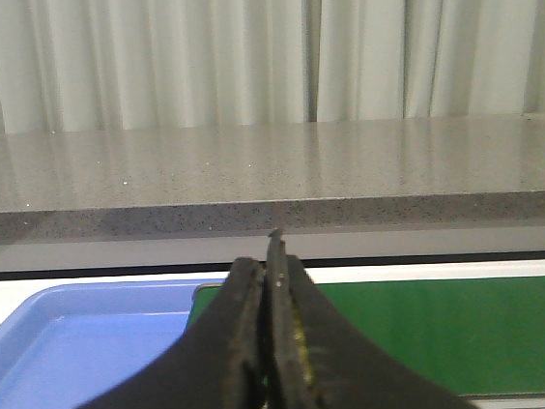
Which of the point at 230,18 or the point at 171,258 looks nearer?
the point at 171,258

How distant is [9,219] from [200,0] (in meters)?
0.666

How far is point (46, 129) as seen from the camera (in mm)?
1146

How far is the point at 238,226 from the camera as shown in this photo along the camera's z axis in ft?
2.014

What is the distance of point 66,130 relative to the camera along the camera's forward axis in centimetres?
115.4

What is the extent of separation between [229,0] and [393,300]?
2.802ft

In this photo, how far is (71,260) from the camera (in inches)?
25.05

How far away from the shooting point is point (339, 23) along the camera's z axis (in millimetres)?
1107

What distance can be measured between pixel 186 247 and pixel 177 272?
0.039 metres

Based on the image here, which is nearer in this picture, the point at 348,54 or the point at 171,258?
the point at 171,258

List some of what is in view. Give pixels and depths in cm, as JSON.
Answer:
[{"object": "blue tray", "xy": [72, 353], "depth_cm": 47.4}]

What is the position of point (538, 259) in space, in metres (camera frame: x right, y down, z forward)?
(0.340, 0.070, 0.621)

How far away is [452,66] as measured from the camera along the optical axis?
3.789 ft

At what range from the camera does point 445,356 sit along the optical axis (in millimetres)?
343

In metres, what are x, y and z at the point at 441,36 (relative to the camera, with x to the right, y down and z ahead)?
(0.402, -0.402, 1.124)

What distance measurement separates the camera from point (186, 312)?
531mm

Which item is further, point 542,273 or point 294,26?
point 294,26

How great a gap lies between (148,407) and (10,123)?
4.084ft
